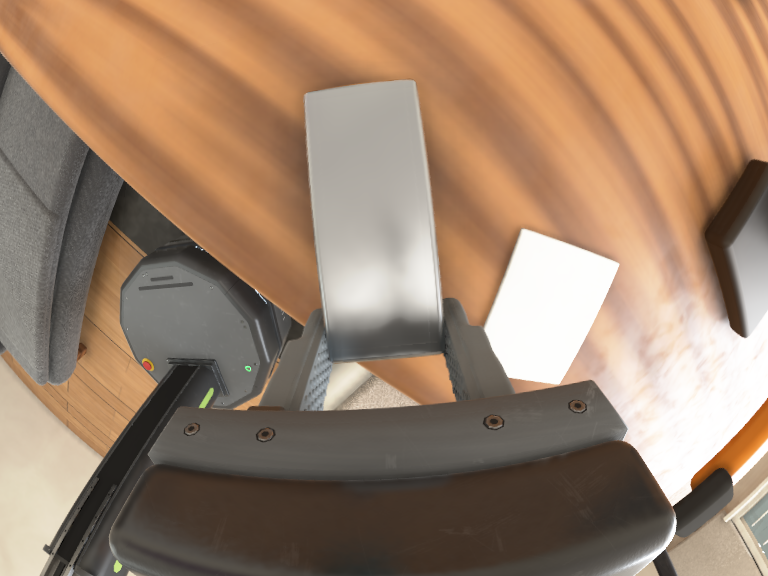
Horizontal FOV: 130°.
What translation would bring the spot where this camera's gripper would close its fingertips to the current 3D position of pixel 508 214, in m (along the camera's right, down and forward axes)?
(0.068, -0.057, 0.014)

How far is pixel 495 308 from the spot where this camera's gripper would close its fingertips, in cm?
7.5

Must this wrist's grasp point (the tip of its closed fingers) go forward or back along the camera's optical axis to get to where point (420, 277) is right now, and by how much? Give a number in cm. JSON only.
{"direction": "back", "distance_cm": 3.0}

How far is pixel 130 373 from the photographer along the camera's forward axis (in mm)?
1231

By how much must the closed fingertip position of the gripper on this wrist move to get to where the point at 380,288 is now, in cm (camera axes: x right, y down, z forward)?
(-0.2, -1.6, -2.9)

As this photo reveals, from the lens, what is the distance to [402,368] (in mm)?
218

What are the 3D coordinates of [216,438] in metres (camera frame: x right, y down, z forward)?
(-0.039, 0.035, 0.066)

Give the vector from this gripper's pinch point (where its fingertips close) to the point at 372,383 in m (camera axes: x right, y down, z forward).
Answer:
(-0.030, 0.225, 0.666)

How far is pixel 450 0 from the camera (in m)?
0.129

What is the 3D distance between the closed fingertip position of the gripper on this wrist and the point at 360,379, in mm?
743

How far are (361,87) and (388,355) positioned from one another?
0.114 meters

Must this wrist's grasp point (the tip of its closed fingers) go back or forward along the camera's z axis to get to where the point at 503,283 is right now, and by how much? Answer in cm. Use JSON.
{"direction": "forward", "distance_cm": 2.7}

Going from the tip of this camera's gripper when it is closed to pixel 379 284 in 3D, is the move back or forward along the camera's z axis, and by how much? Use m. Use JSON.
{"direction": "back", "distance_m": 0.029}

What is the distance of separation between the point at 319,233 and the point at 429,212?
4.5 centimetres

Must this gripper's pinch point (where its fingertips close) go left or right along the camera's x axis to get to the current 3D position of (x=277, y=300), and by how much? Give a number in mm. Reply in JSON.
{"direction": "left", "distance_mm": 67}

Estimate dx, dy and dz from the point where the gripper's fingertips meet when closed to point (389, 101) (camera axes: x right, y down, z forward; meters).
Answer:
(0.001, -0.094, -0.037)

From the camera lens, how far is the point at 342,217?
5.19 inches

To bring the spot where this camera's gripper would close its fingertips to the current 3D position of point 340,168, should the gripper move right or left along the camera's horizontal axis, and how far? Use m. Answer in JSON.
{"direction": "left", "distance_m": 0.019}

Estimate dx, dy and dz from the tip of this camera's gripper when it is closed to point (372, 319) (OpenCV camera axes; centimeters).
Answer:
(-0.6, -0.3, -2.7)

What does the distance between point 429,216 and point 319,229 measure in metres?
0.044
